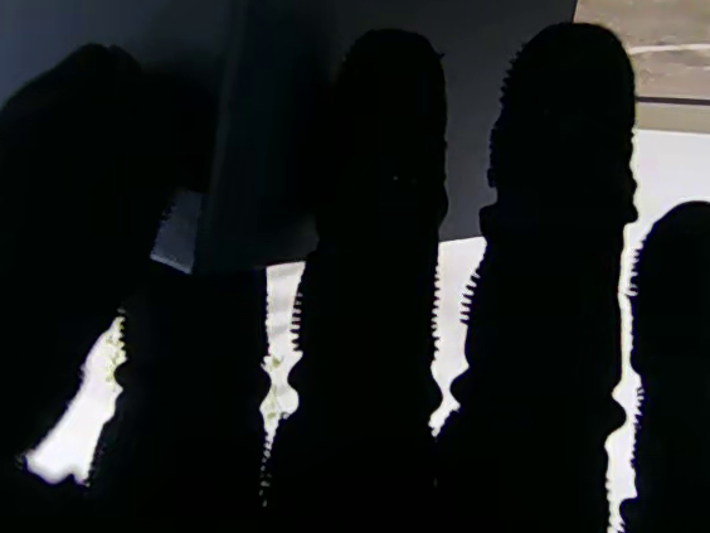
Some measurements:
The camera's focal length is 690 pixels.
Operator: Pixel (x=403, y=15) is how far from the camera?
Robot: 12.5 centimetres.
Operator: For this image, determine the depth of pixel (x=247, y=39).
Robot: 9.3 centimetres.
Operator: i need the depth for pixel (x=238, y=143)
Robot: 9.7 centimetres.
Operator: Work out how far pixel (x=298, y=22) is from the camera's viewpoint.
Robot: 10.1 centimetres.
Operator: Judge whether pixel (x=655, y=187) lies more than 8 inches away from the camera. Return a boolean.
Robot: True
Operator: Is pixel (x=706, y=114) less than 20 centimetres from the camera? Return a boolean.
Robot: False
